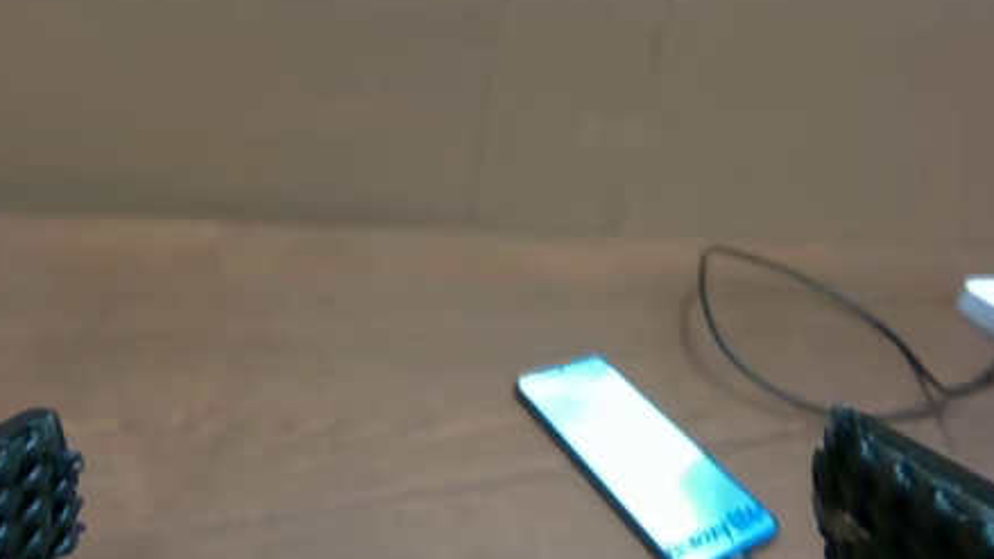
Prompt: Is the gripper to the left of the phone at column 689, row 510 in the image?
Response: yep

